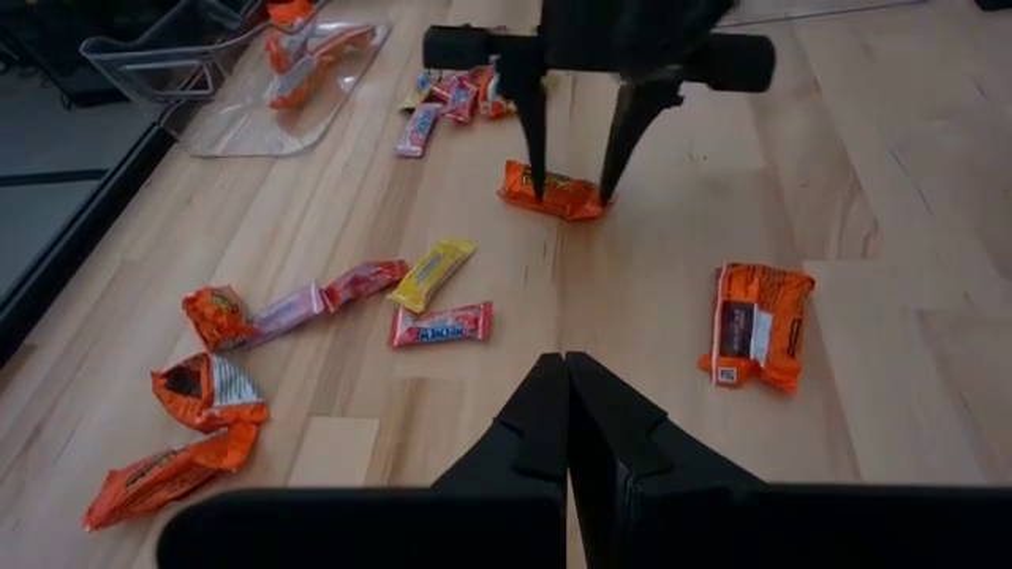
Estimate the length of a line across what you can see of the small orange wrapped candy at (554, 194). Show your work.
True size ≈ 7.2 cm
Edges: (504, 180), (604, 208)
Apparent size = √((604 − 504)² + (208 − 180)²) = 104 px
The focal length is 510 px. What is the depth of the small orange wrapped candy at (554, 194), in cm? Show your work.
Depth = focal length × true size ÷ apparent size = 510 × 7.2 ÷ 104 = 35.3 cm
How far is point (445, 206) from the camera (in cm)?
37.0
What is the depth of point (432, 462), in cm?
25.9
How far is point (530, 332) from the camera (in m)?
0.295
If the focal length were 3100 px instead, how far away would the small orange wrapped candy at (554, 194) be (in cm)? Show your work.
Depth = focal length × true size ÷ apparent size = 3100 × 7.2 ÷ 104 = 214.6 cm
